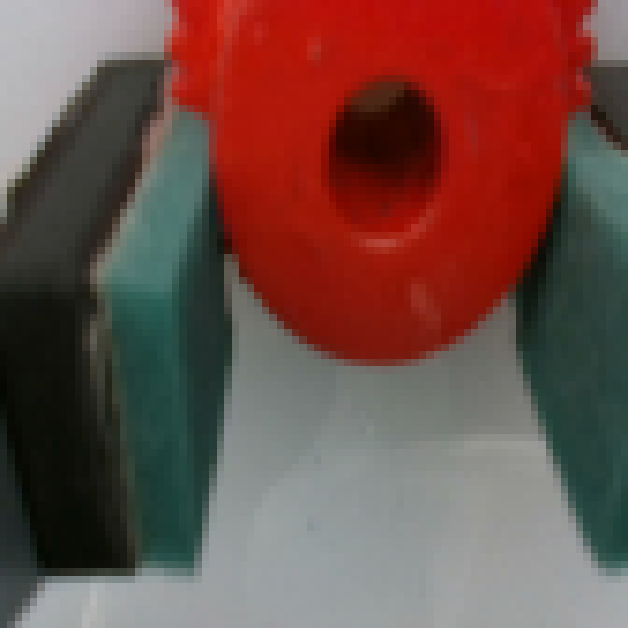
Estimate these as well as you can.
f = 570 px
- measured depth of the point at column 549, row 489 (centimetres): 24.3
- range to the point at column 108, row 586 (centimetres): 26.2
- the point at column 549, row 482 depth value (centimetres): 24.1
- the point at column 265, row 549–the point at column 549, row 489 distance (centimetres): 13.5
